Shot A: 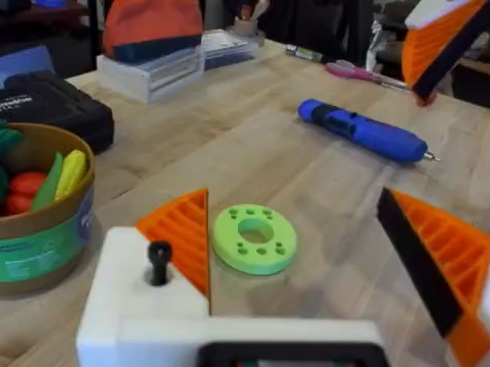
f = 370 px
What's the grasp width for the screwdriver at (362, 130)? about 45 millimetres
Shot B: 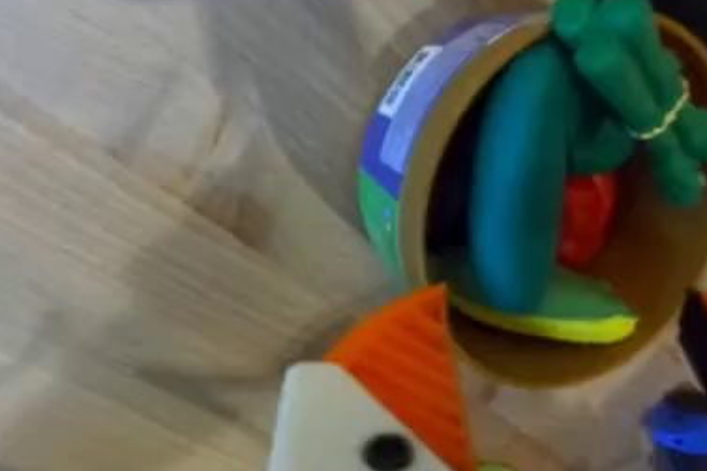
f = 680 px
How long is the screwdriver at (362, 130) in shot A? about 232 millimetres
